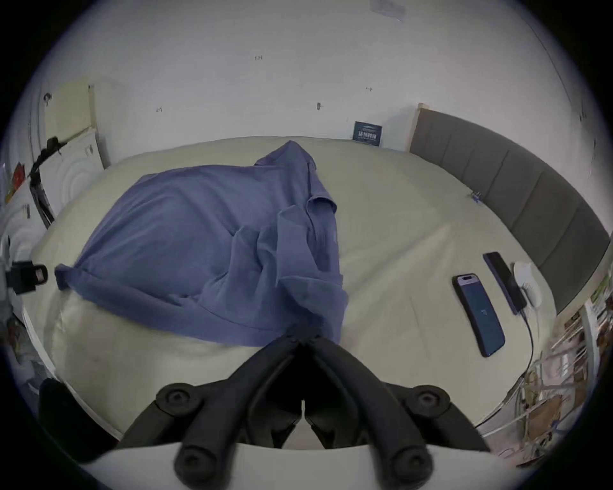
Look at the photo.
### Which is nearest the camera out of point [277, 183] and point [243, 349]?
point [243, 349]

### What's the distance from my viewpoint to point [234, 308] in centimetres? Leave out the unit.
17.0

### Estimate the camera's range to point [271, 334]. In centimetres, please. Leave out the unit.
15.5

### Any idea how far point [271, 334] is from point [277, 183] in centimetres? Leave out the unit.
30.6

### How far into the scene is point [257, 210], counting from the camera in centimetres? Leave out the unit.
30.4

### If I'm looking through this camera, how far away is point [438, 226] in centimetres? Leave out the unit.
32.9

### At what distance from the camera does point [356, 179] appear in centimetres? Leave out the unit.
45.3

